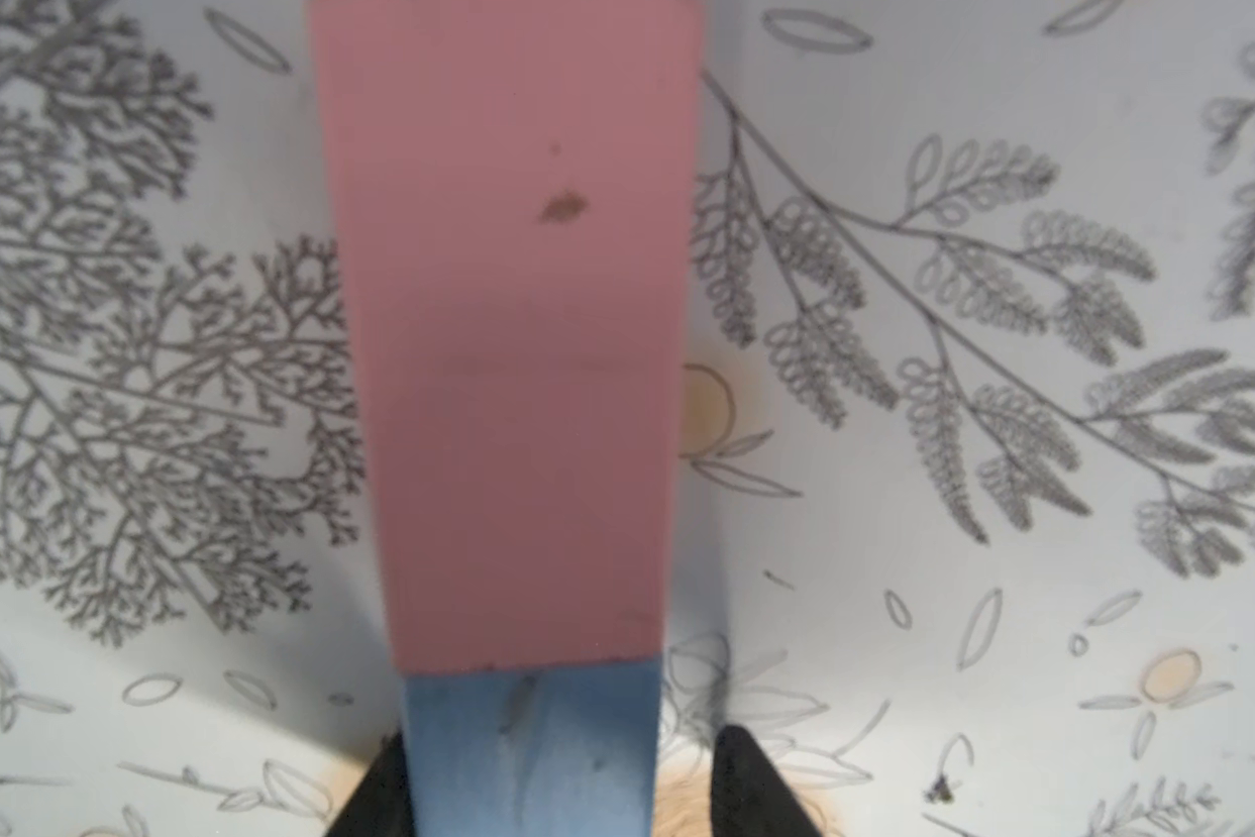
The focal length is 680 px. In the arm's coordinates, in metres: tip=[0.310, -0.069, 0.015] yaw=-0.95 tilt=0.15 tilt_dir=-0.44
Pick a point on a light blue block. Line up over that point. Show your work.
Light blue block: pixel (531, 748)
Where the gripper would land: (558, 757)
Offset right in the image ≈ -0.004 m
Offset up in the image ≈ 0.018 m
Image right, in the arm's axes = (cos(yaw), sin(yaw)) = (cos(-0.95), sin(-0.95)) = (0.582, -0.813)
Image up, in the arm's axes = (-sin(yaw), cos(yaw)) = (0.813, 0.582)
Move = offset right × image right + offset up × image up = -0.004 × (0.582, -0.813) + 0.018 × (0.813, 0.582) = (0.012, 0.014) m
Goal = tip + move = (0.310, -0.069) + (0.012, 0.014) = (0.322, -0.055) m
Length of the move = √(0.012² + 0.014²) = 0.018 m
Lined up to begin with (within 0.02 m)? 0.018 < 0.02, so yes
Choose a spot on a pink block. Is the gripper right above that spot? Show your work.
Pink block: pixel (504, 101)
Where the gripper would land: (558, 757)
Offset right in the image ≈ -0.005 m
Offset up in the image ≈ 0.081 m
Image right, in the arm's axes = (cos(yaw), sin(yaw)) = (cos(-0.95), sin(-0.95)) = (0.582, -0.813)
Image up, in the arm's axes = (-sin(yaw), cos(yaw)) = (0.813, 0.582)
Move = offset right × image right + offset up × image up = -0.005 × (0.582, -0.813) + 0.081 × (0.813, 0.582) = (0.063, 0.051) m
Goal = tip + move = (0.310, -0.069) + (0.063, 0.051) = (0.373, -0.018) m
Length of the move = √(0.063² + 0.051²) = 0.081 m
Lined up (within 0.02 m)? 0.081 ≥ 0.02, so no
